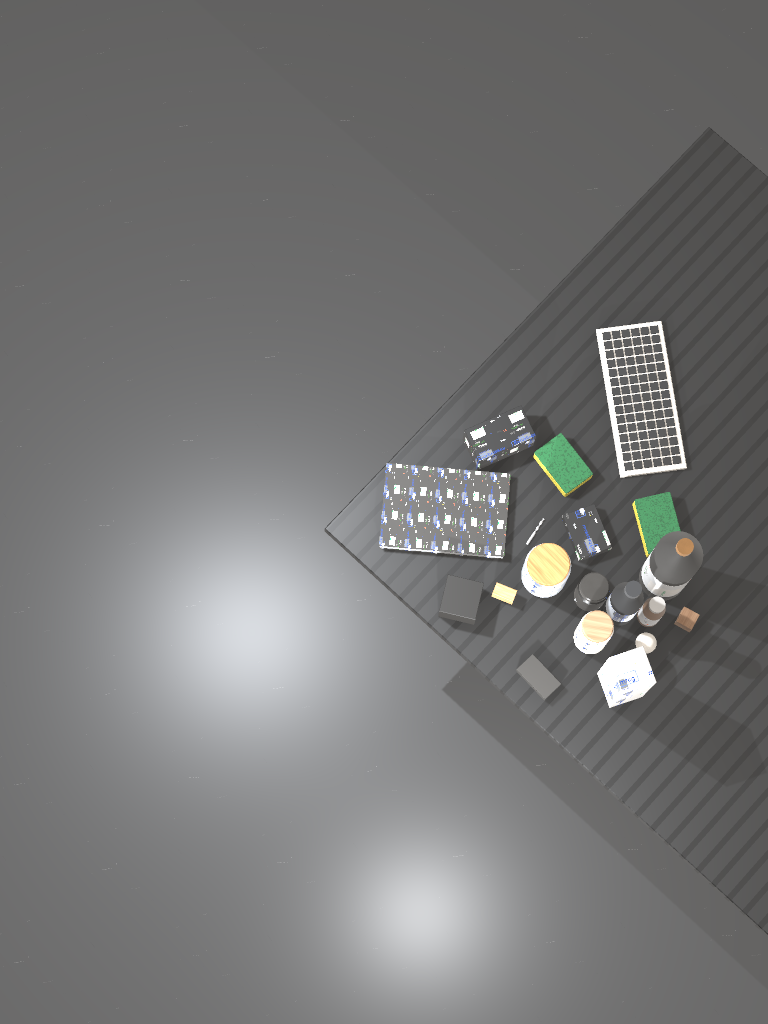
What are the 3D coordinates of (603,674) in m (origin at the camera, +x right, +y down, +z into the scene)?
(0.410, 0.304, 3.875)

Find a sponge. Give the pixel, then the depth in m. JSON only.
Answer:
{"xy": [563, 464], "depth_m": 4.000}

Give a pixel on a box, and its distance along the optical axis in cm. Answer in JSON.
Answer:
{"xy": [626, 676], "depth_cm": 373.4}

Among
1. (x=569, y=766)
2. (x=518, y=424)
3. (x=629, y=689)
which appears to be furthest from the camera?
(x=569, y=766)

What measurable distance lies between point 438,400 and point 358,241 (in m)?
0.45

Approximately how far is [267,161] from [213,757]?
147.5cm

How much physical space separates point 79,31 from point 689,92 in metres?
1.53

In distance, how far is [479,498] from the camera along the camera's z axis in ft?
13.11

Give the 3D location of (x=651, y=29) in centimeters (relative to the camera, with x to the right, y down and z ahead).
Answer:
(67.2, -121.1, 520.2)

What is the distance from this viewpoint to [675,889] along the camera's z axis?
4.75 metres

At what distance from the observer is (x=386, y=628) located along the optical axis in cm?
487.6

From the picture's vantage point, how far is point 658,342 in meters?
4.07

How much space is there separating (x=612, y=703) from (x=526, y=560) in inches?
12.29

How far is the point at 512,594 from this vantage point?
3.95 meters

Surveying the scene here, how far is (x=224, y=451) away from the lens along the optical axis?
4966 millimetres

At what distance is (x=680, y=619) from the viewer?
393.7 cm

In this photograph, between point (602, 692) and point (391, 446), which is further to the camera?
point (391, 446)

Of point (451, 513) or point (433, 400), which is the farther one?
point (433, 400)

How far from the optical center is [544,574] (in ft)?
12.68
